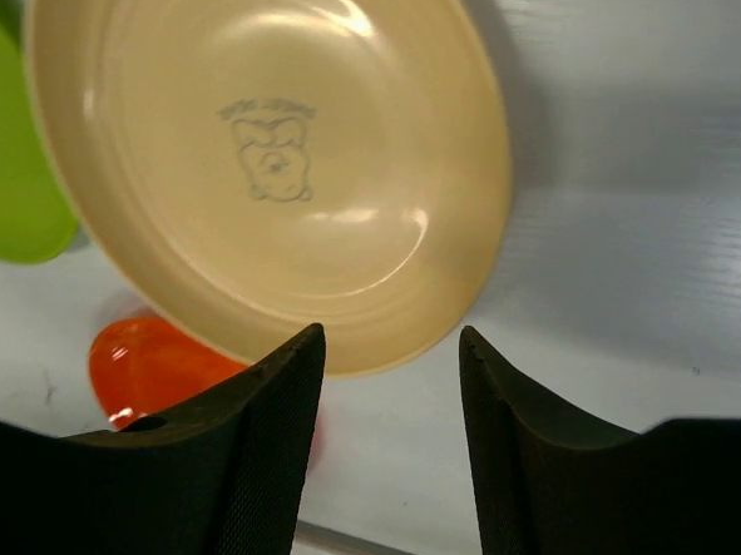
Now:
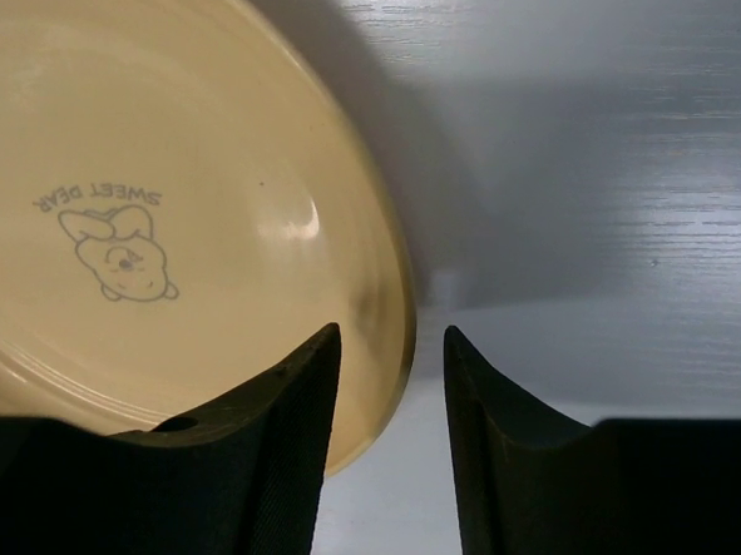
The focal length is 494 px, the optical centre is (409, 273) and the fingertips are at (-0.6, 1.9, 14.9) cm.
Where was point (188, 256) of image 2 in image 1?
[326, 164]
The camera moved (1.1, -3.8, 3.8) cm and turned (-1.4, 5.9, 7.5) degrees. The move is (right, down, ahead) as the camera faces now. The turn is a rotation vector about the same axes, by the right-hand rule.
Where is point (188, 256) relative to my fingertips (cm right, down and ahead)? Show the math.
In image 1: (326, 164)
Lens distortion: small
With the camera's turn undone = (326, 164) rotated by (1.4, -5.9, -7.5) degrees = (257, 164)
Shift in y = 164 - 256 = -92 px
Pixels from centre = 164 - 273 = -109 px
Depth = (focal length * move down - pixels from centre * move ahead) / shift = (494 * (-3.8) - (-109) * 3.8) / (-92) = (-1877.2 - (-414.2)) / (-92) = -1463 / (-92) = 15.9 cm
Right of the camera = (x - centre x) * depth / focal length = (188 - 409) * 15.9 / 494 = -7.1 cm
Down from the camera = (y - centre y) * depth / focal length = (256 - 273) * 15.9 / 494 = -0.5 cm
From the fingertips = (right, down, depth) - fingertips = (-7.1, -0.5, 15.9) - (-0.6, 1.9, 14.9) = (-6.5, -2.4, 1.0) cm
Would the fingertips close on that exact spot? no
